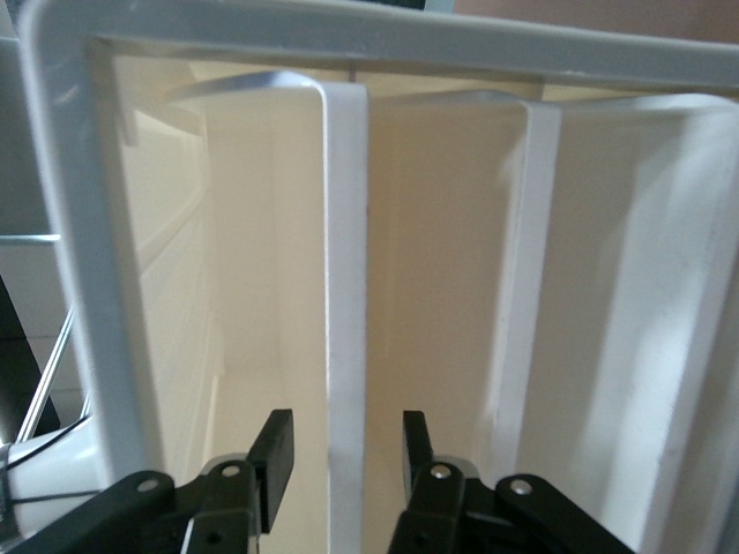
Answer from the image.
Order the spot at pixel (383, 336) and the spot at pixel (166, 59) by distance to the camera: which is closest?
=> the spot at pixel (166, 59)
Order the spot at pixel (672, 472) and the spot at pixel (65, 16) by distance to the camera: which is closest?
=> the spot at pixel (65, 16)
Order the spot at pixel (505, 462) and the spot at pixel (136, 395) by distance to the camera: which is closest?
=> the spot at pixel (136, 395)
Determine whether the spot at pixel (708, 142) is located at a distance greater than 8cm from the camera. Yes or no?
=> yes
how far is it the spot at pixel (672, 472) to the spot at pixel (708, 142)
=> 13.1cm
